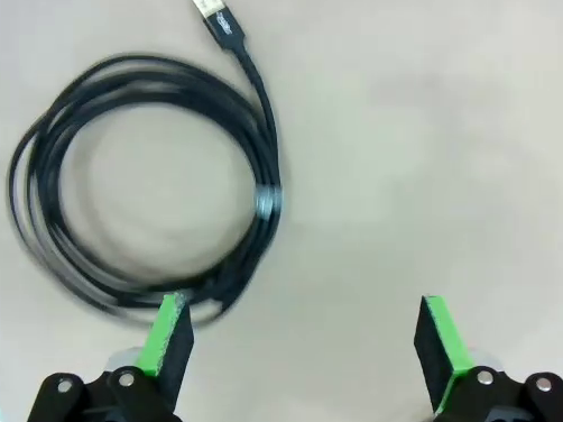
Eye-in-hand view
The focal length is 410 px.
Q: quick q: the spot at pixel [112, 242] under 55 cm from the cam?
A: yes
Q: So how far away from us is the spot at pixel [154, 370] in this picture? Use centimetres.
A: about 9.8 cm
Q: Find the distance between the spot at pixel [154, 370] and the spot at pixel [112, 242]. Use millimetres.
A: about 152 mm
